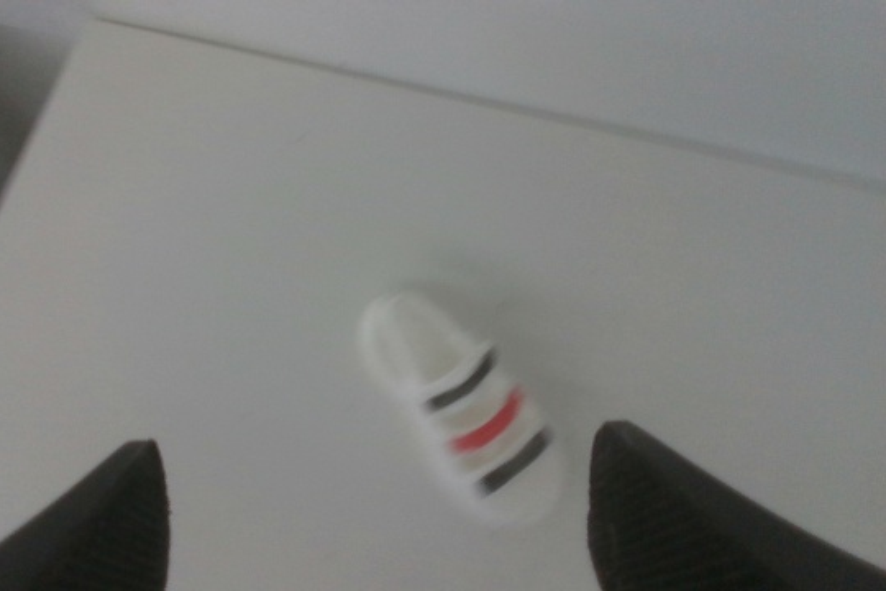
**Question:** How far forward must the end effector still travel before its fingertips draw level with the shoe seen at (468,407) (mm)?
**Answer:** 195 mm

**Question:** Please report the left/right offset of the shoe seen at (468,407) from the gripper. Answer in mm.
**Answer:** 45 mm right

